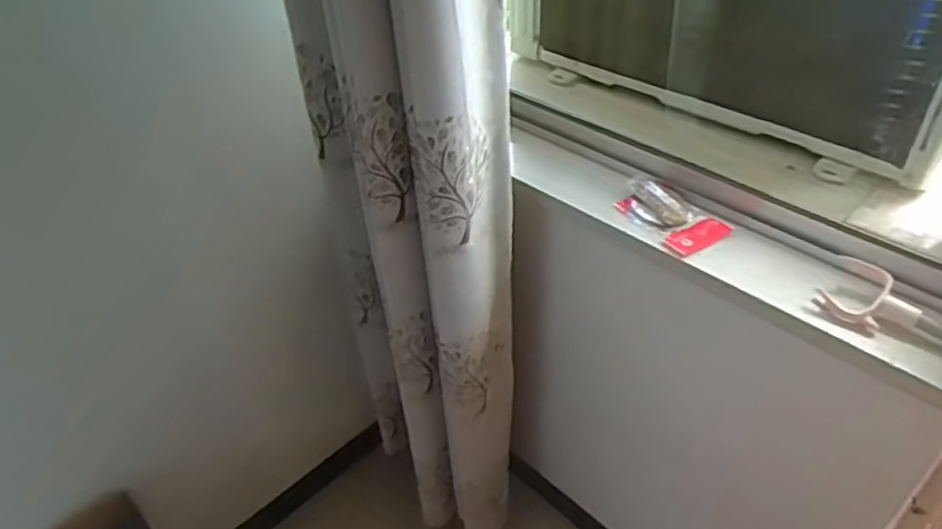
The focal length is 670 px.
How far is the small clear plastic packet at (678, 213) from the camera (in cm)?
88.6
